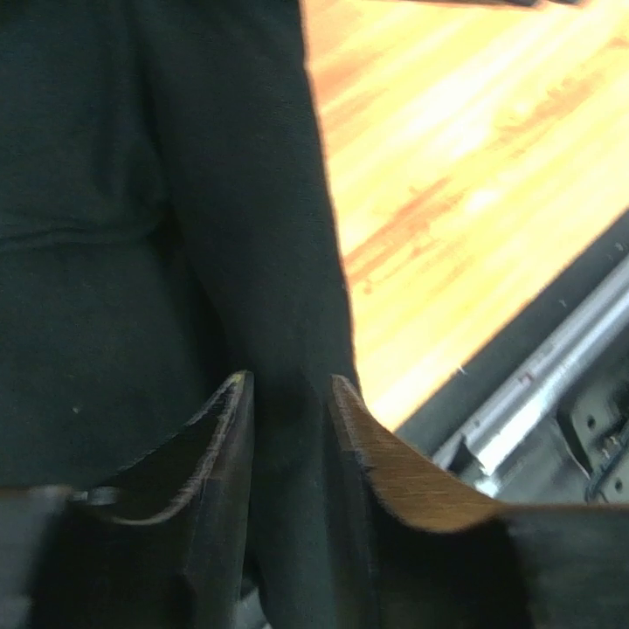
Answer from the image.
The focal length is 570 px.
how much left or right till im lined up with the black cloth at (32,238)
Round it. 3 inches left.
Going 3 inches along the direction the fingers point: short of the black cloth still? Nope.
